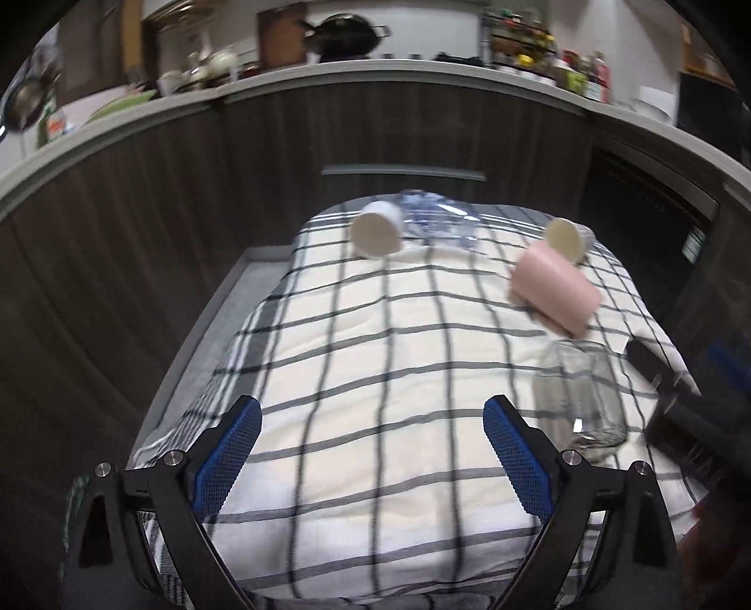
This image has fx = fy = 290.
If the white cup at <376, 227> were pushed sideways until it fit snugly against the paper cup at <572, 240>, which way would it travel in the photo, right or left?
right

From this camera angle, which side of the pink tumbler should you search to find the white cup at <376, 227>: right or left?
left

